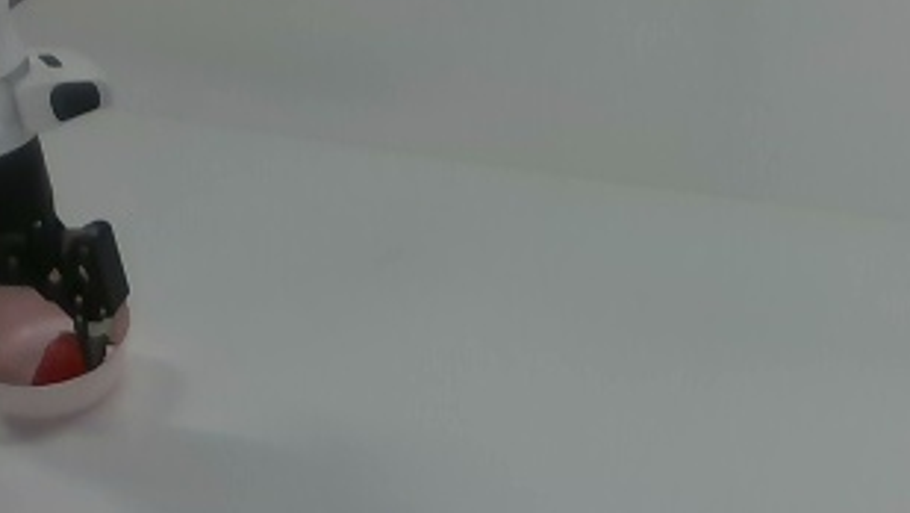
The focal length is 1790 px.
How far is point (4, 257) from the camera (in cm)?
114.8
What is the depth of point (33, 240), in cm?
114.6
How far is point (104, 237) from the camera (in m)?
1.153
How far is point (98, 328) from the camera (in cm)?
118.2
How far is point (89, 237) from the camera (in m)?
1.140
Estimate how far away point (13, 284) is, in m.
1.170
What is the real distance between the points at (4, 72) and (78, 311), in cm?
17.2
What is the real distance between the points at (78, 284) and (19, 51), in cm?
16.8
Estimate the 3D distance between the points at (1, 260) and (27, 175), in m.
0.072
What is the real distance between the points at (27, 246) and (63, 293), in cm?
3.8
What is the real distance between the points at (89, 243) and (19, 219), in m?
0.046
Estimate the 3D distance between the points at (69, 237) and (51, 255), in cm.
1.7
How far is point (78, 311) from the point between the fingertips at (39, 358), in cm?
6.8
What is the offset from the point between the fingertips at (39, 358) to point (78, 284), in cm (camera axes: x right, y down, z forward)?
3.3, -5.1, -3.3
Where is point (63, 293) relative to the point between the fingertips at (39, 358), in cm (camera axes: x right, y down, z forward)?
2.8, -4.5, -5.4
